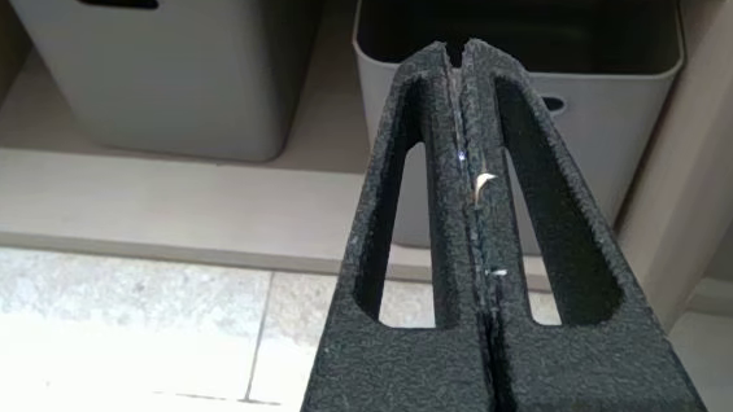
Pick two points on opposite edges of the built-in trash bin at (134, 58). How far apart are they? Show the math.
True span: about 27.4 cm
Edge pixels: (40, 52), (305, 70)
Span in pixels = sqrt((305 - 40)^2 + (70 - 52)^2) = 266 px
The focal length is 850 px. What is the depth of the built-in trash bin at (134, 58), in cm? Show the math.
Depth = focal length * true span / span in pixels = 850 * 27.4 / 266 = 87.6 cm
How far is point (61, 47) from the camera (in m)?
0.821
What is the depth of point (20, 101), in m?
1.012
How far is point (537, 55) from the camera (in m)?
0.824
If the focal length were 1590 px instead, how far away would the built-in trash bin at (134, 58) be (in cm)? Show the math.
Depth = focal length * true span / span in pixels = 1590 * 27.4 / 266 = 163.8 cm
